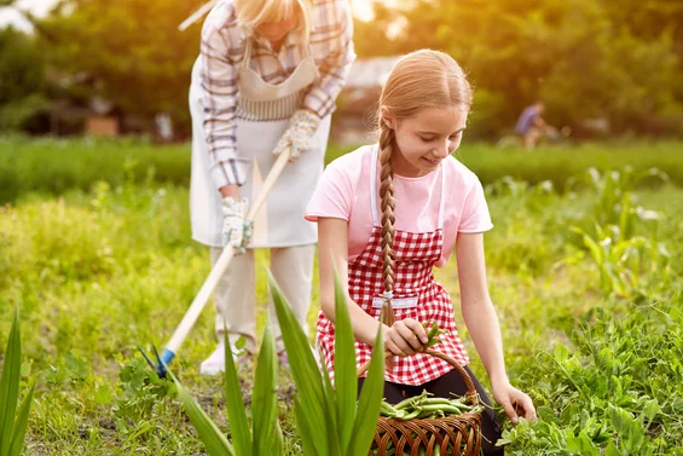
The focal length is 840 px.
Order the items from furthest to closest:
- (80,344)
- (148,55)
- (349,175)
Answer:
1. (148,55)
2. (80,344)
3. (349,175)

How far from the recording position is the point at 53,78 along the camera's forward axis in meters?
25.5

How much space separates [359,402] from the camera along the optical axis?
1.60m

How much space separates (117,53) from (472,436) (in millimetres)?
22583

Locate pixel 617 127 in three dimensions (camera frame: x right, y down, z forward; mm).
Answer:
(6159, -2242, 18814)

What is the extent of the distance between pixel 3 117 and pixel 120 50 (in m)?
3.55

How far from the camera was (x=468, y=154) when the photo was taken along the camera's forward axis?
9745mm

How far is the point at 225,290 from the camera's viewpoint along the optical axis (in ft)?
11.0

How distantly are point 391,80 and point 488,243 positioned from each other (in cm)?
349

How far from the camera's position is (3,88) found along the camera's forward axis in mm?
22779

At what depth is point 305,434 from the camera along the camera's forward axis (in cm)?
162

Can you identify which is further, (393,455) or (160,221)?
(160,221)

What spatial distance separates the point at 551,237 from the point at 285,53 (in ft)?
10.4

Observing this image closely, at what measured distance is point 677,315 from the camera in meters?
2.45

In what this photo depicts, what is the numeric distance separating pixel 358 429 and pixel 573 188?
29.8 ft

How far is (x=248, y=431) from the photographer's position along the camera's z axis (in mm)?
1596

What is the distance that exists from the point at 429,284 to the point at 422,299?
2.7 inches

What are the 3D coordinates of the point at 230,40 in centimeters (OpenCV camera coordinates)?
(-40, -67, 302)

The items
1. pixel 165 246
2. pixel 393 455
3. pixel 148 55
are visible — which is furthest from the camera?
pixel 148 55

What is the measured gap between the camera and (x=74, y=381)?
2669mm

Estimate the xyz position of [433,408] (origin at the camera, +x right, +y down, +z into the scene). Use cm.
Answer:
(21, 41, 192)

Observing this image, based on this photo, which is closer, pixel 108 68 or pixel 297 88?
pixel 297 88

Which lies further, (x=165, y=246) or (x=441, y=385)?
(x=165, y=246)
